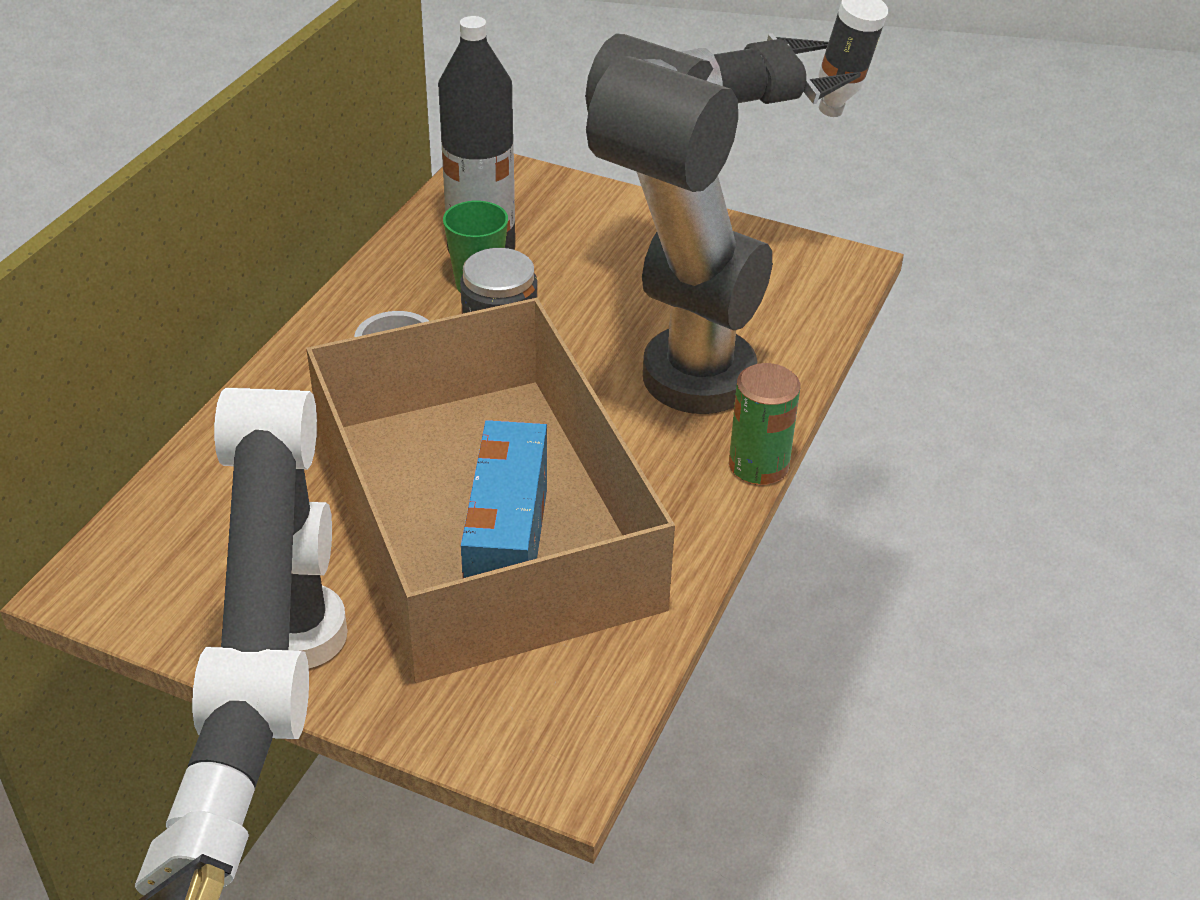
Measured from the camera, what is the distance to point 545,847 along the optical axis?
235.6cm

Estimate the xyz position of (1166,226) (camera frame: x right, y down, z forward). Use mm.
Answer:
(1361, -537, 3671)

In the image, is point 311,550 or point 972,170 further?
point 972,170

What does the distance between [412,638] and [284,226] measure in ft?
2.353

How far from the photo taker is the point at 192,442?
1.681m

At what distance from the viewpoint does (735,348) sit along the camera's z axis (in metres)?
1.768

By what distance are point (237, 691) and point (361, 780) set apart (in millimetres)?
1381

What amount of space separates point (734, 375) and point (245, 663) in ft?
2.541

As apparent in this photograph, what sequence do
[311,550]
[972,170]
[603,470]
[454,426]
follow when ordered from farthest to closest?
[972,170] → [454,426] → [603,470] → [311,550]

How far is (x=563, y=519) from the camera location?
160.0 cm

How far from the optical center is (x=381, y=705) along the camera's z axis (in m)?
1.418

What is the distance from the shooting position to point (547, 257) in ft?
6.418

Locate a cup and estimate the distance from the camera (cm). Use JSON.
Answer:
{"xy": [473, 231], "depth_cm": 189.2}

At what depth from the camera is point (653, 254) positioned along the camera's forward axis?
1.651 metres

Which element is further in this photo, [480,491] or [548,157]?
[548,157]

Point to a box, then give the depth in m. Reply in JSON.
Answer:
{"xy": [506, 498], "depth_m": 1.486}

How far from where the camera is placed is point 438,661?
142.9cm

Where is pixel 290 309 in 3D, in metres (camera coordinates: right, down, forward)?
(-0.401, -0.182, 1.979)

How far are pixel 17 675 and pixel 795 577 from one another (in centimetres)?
149.9
